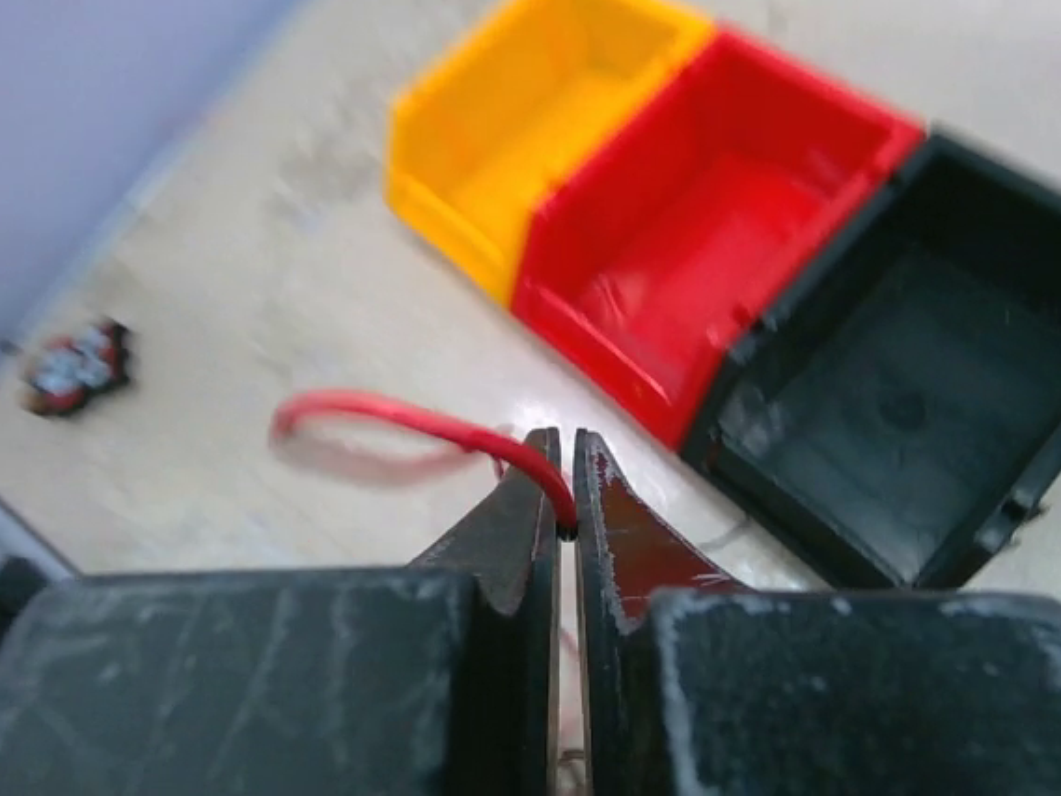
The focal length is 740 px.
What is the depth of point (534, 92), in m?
0.458
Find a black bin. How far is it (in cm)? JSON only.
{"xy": [894, 418], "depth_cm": 34.6}
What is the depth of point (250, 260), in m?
0.498
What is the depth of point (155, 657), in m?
0.031
